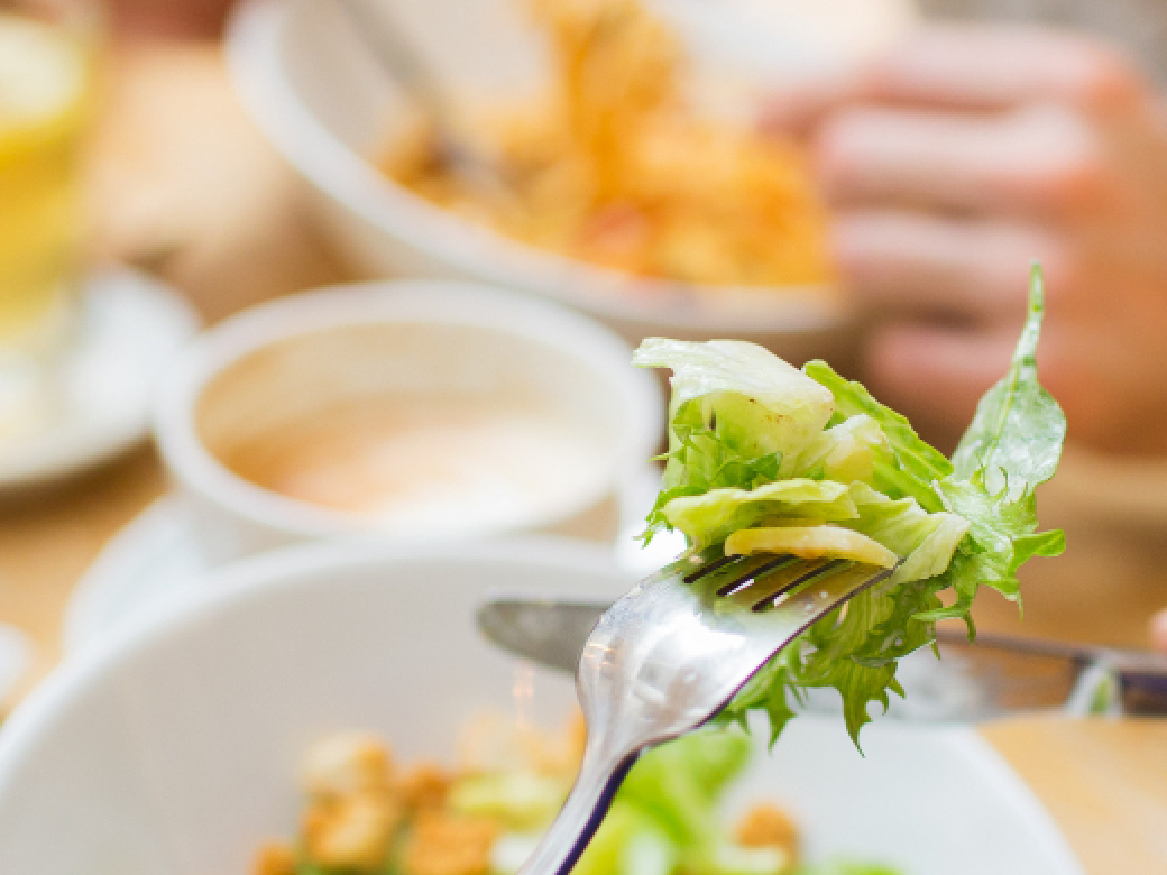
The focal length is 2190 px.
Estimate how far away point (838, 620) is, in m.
0.327
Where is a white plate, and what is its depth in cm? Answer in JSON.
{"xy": [499, 63], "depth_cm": 80.6}
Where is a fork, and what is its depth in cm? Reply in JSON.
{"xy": [627, 719], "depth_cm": 31.9}
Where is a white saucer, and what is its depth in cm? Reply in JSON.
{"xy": [187, 564], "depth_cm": 54.3}
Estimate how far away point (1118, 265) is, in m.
0.576
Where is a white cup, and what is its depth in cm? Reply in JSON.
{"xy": [423, 384], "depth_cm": 54.6}
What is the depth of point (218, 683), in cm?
43.6
